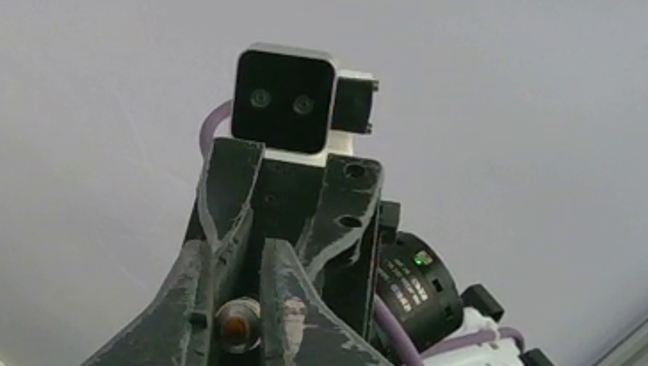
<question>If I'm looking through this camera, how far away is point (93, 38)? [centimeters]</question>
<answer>~77.6 cm</answer>
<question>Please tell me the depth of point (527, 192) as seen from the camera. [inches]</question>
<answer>~32.0 in</answer>
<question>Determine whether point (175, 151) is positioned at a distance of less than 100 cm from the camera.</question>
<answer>yes</answer>
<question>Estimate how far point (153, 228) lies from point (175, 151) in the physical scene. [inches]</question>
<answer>~3.4 in</answer>
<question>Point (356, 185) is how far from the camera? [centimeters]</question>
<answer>~28.3 cm</answer>
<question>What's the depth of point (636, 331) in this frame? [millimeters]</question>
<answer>~839 mm</answer>
